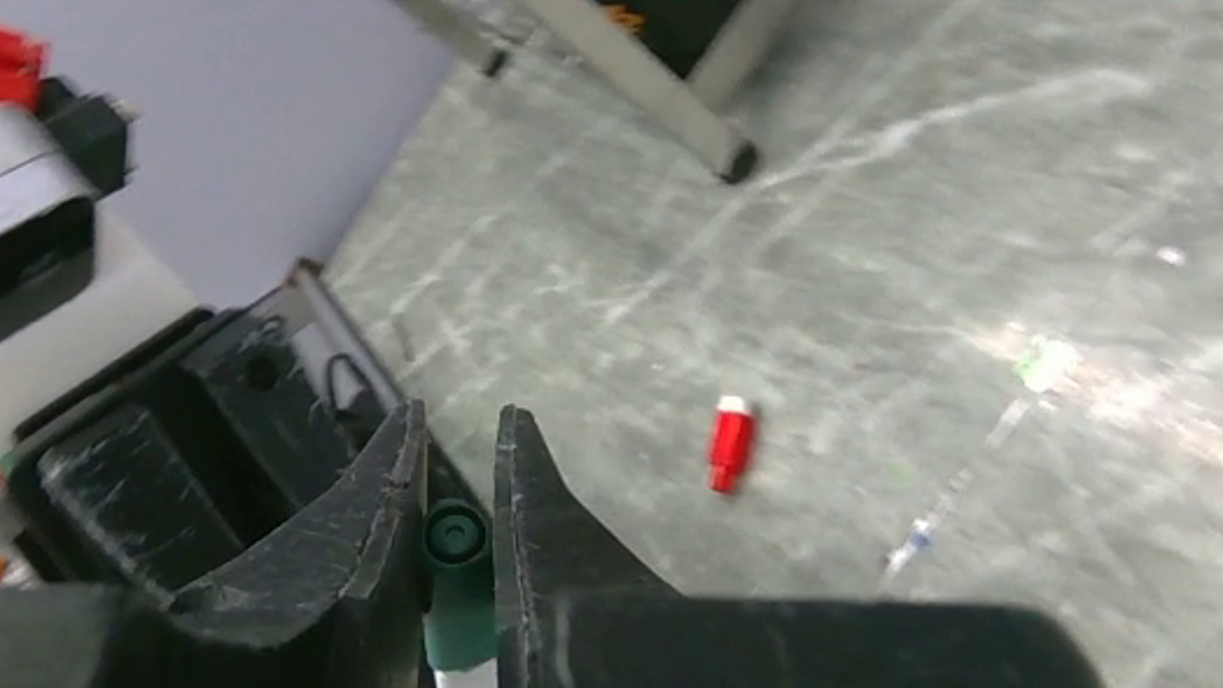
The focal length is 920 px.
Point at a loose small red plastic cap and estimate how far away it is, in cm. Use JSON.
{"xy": [731, 441], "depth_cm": 38.4}
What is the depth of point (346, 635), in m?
0.068
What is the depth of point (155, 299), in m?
0.201
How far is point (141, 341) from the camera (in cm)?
19.8
